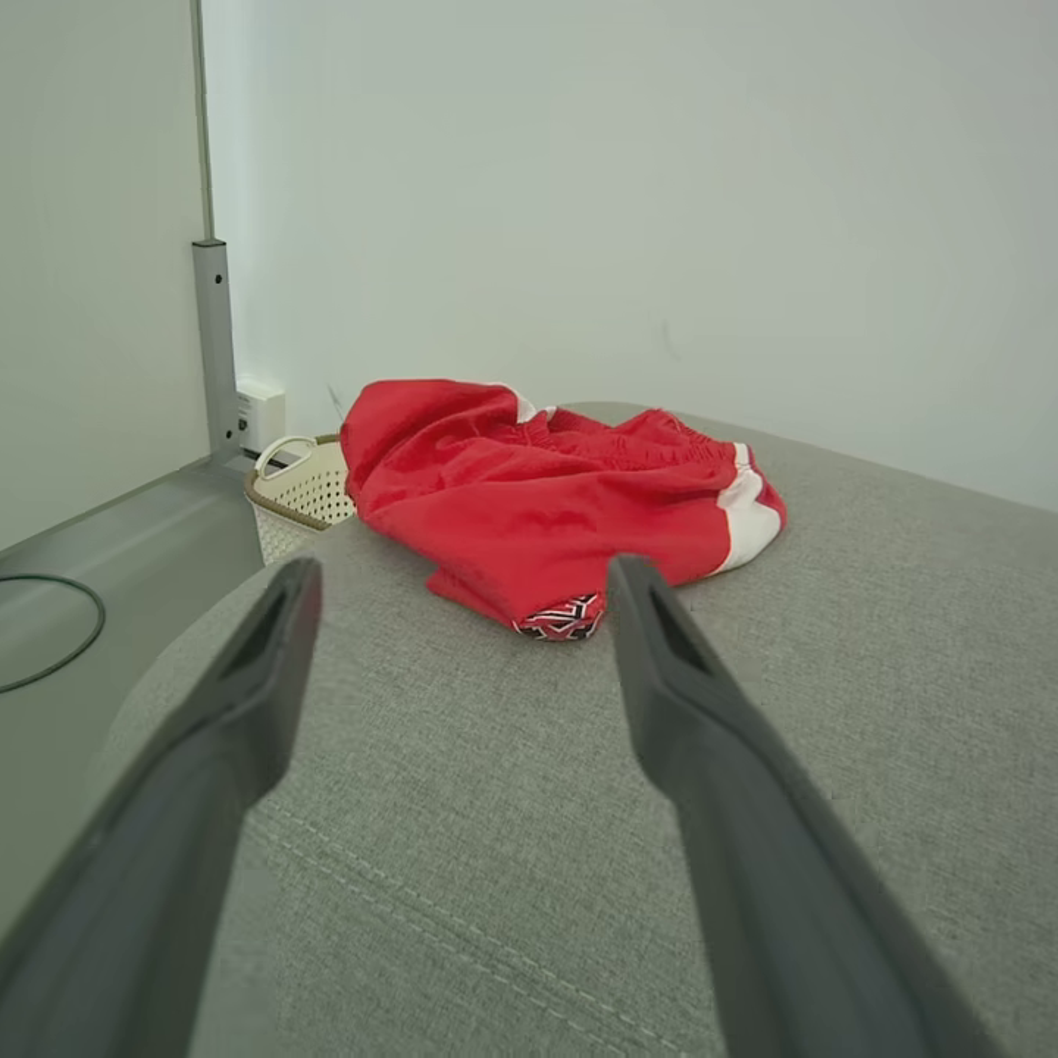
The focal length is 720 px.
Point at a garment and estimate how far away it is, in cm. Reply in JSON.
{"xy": [542, 492], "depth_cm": 32.4}
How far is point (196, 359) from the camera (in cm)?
92.3
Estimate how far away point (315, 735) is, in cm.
27.3
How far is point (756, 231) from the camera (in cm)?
63.8
